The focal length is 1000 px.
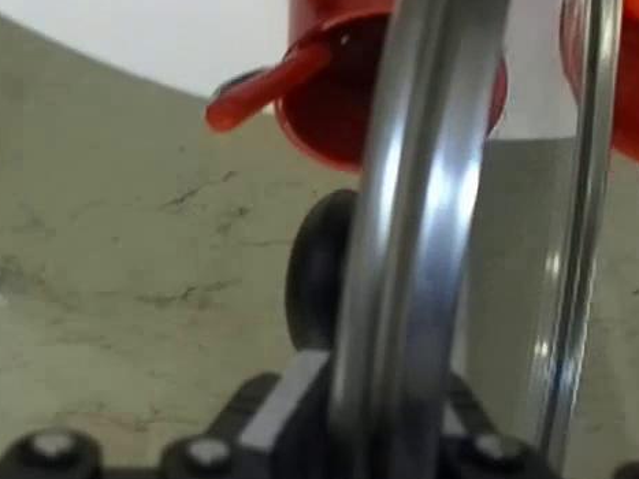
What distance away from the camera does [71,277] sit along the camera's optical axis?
1.866 meters

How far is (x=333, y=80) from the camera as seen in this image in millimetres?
483

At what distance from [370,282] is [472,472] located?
0.027 metres

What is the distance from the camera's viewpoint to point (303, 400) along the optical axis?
146 mm

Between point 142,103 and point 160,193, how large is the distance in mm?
181

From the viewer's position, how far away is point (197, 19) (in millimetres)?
523

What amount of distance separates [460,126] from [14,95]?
156.6 cm

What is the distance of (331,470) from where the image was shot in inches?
4.94

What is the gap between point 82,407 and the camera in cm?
212.3

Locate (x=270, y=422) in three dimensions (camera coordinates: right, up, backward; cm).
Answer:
(-0.7, -2.5, -13.6)

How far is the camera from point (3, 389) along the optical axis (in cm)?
210.1

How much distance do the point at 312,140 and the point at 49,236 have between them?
140.5 cm

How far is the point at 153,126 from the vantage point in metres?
1.634

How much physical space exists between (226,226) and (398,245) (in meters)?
1.645

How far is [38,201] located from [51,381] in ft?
1.645

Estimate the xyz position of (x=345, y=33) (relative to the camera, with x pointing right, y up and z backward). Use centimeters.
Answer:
(1.0, 9.3, -46.6)

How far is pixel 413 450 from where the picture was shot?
5.11 inches

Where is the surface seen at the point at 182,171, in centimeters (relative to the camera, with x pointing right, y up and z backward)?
(-23.2, 11.5, -169.0)
